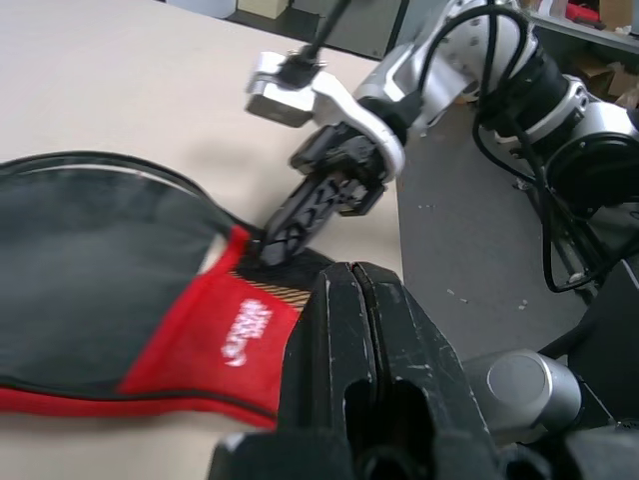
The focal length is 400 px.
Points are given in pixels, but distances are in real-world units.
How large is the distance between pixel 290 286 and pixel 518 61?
0.22 m

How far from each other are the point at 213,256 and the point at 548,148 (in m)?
0.27

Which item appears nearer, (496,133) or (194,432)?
(194,432)

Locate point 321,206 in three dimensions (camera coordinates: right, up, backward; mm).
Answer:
(3, 27, -271)

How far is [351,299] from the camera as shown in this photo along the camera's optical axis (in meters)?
0.07

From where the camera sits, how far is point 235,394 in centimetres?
22.0

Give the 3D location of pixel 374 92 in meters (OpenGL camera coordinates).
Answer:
(0.039, 0.106, -0.272)

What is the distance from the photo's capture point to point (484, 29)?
0.26 meters

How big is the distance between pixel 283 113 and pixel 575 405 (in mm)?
340

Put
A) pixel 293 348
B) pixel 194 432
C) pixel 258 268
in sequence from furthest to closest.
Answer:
pixel 258 268 → pixel 194 432 → pixel 293 348

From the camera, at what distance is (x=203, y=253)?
11.09 inches

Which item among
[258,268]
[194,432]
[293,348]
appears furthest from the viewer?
[258,268]

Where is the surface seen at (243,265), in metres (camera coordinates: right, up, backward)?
(-0.054, -0.015, -0.285)

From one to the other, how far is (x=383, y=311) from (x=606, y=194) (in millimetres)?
300

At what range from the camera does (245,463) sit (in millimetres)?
52

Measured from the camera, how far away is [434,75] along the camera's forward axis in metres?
0.28

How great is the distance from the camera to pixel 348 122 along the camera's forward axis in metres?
0.25

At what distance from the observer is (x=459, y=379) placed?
6.2cm

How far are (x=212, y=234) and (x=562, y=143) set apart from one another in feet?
0.90

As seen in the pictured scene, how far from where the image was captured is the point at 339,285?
7.7cm

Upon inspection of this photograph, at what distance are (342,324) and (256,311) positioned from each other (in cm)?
19.7

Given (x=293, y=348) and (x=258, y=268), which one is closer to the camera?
(x=293, y=348)

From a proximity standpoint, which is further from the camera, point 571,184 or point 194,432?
point 571,184
